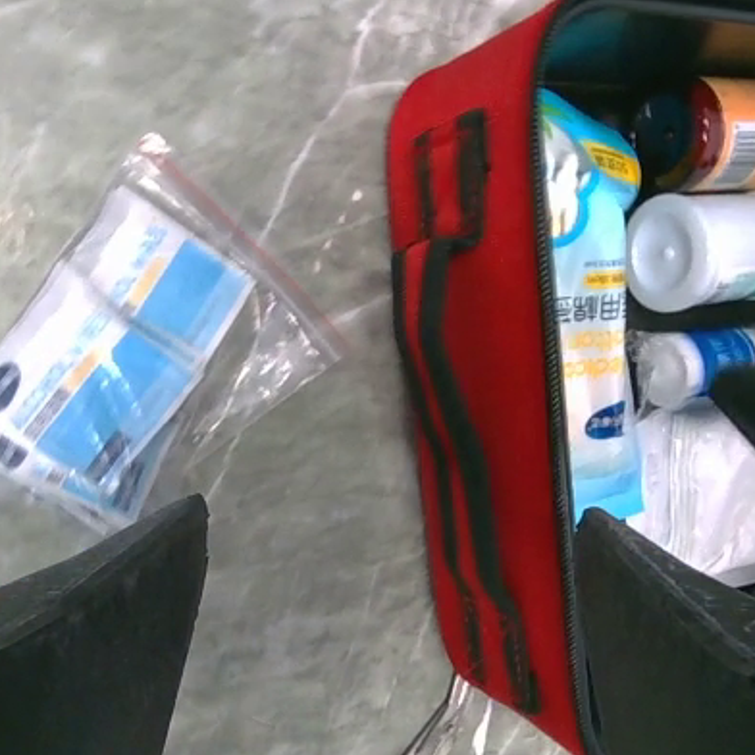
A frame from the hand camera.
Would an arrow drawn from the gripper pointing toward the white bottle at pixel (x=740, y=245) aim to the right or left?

right

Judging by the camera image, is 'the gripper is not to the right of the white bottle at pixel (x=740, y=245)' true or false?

true

